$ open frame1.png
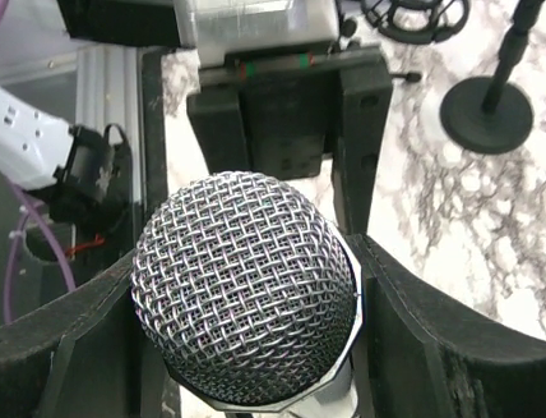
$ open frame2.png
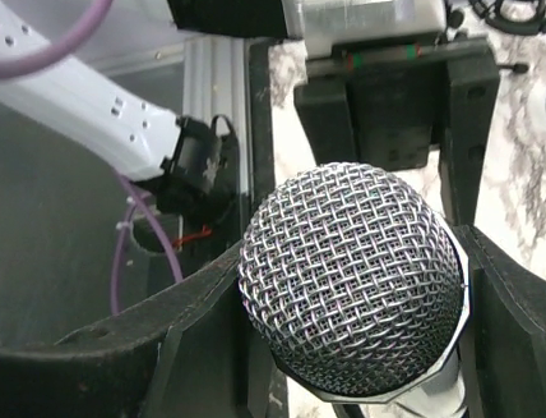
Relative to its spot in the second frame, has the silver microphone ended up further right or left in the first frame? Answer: left
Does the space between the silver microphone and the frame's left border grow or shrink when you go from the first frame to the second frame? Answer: grow
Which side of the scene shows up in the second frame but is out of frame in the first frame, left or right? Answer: left
